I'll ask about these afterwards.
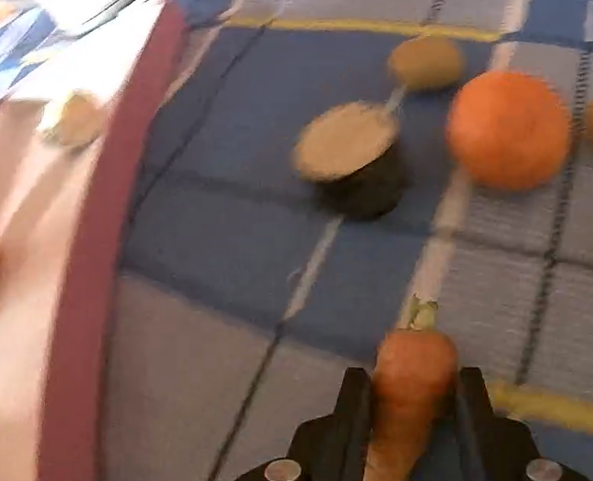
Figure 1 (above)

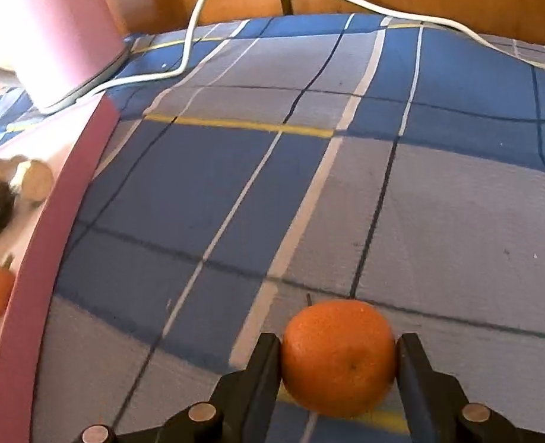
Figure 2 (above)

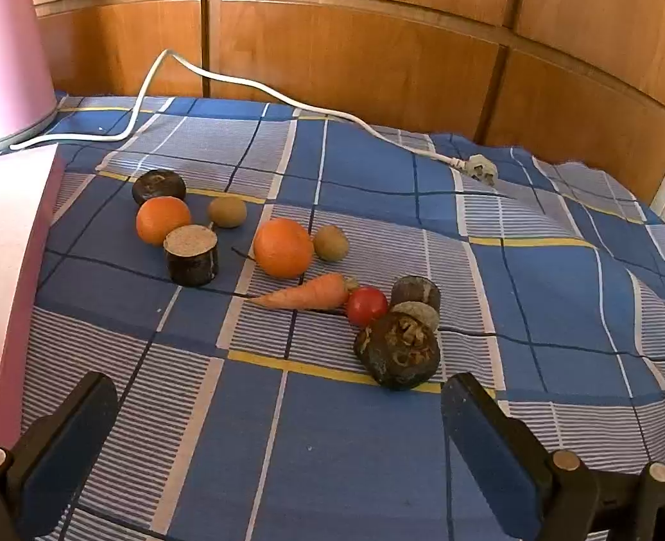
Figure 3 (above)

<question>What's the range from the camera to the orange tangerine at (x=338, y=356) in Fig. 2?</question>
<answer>100 millimeters</answer>
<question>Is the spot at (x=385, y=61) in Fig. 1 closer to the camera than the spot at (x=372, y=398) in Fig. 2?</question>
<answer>no</answer>
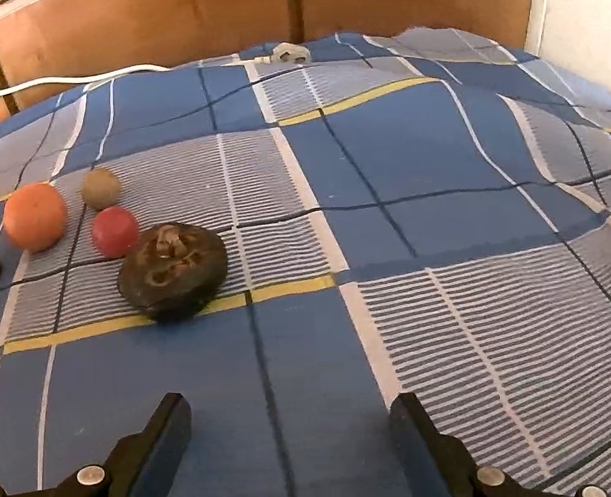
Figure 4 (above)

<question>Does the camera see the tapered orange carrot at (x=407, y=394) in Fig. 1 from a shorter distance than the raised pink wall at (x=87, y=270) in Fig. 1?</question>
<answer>yes</answer>
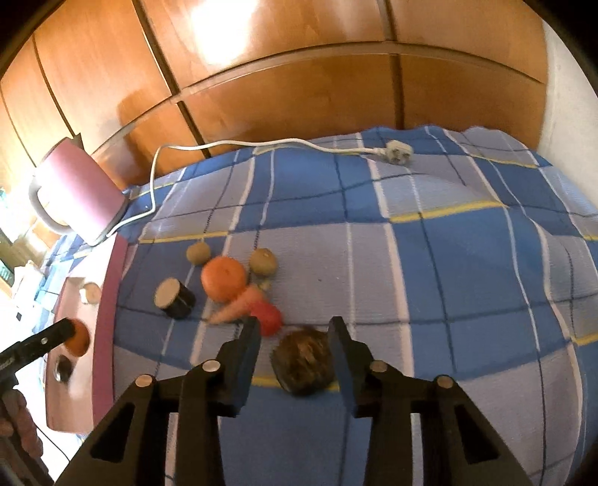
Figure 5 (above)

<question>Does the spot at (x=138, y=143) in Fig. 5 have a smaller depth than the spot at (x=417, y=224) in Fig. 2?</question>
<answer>no</answer>
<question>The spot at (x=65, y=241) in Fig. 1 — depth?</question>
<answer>217 millimeters</answer>
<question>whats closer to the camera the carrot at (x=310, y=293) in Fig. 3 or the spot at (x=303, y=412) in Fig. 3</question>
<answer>the spot at (x=303, y=412) in Fig. 3</answer>
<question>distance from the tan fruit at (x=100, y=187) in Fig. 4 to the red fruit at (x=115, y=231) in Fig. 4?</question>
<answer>50 millimeters</answer>
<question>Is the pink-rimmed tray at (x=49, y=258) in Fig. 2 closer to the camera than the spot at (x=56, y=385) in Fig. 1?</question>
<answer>no</answer>
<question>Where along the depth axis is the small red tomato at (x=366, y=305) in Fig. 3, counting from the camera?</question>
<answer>233 millimeters</answer>
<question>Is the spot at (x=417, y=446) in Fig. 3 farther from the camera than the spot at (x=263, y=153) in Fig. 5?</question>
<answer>no</answer>
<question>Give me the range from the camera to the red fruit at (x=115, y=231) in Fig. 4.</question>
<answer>170 millimeters</answer>
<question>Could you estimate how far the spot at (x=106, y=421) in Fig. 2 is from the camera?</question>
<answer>133 millimeters</answer>
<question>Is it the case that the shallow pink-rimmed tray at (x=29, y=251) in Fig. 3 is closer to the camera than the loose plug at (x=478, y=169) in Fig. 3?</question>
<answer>yes</answer>
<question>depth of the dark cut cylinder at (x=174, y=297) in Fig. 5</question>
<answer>187 millimeters</answer>
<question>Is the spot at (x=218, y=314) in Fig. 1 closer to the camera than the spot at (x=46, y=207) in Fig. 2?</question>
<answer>yes</answer>
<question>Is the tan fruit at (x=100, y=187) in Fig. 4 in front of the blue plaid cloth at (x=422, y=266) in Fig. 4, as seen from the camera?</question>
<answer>no</answer>
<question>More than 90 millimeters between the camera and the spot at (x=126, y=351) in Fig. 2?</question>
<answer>yes</answer>
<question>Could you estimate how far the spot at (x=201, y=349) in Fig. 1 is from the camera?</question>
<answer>160 millimeters</answer>
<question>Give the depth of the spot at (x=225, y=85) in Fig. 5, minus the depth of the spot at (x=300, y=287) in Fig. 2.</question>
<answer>139 millimeters</answer>
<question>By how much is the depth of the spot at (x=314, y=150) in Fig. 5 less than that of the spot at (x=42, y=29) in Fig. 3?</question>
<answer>104 millimeters</answer>
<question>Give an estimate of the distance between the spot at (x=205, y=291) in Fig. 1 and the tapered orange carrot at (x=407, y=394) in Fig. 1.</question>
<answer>91 millimeters</answer>
